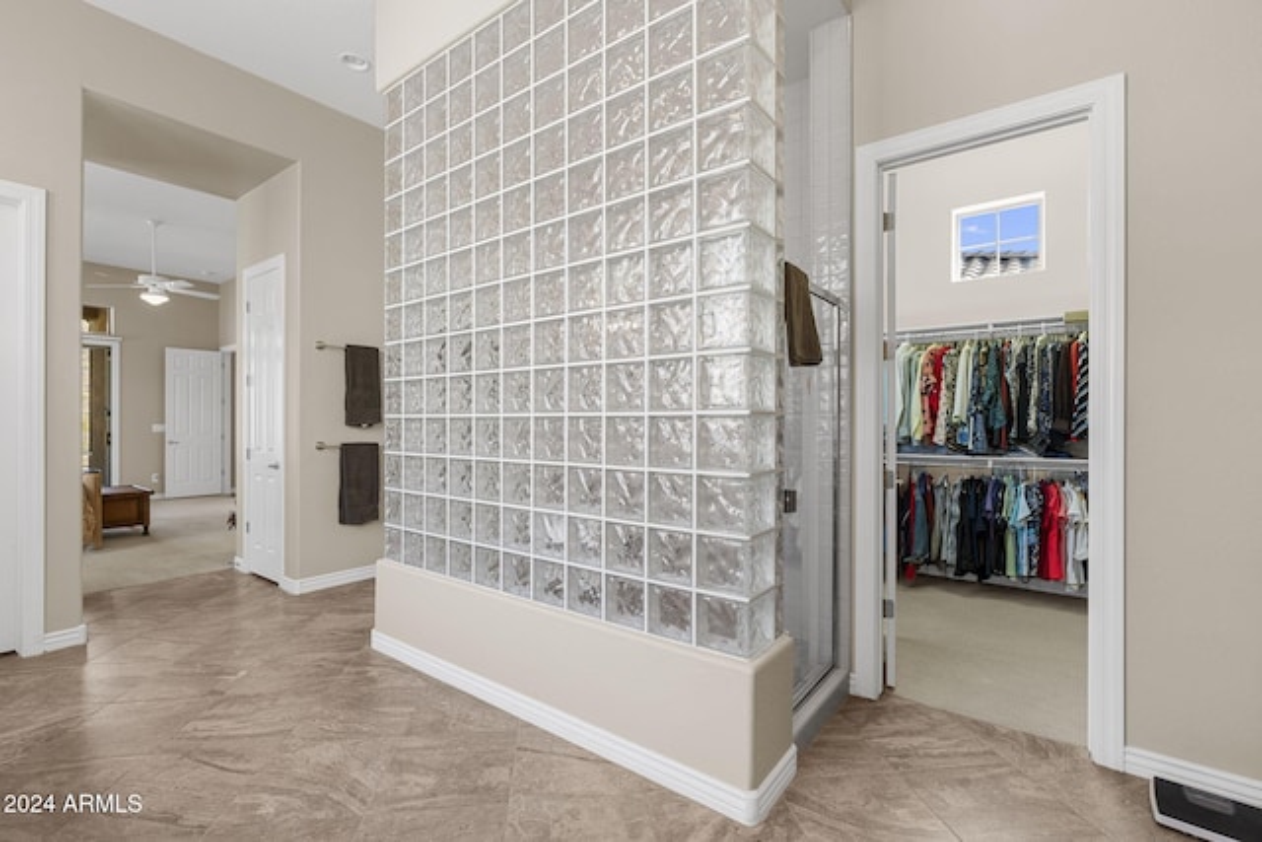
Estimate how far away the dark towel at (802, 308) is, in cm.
191.7
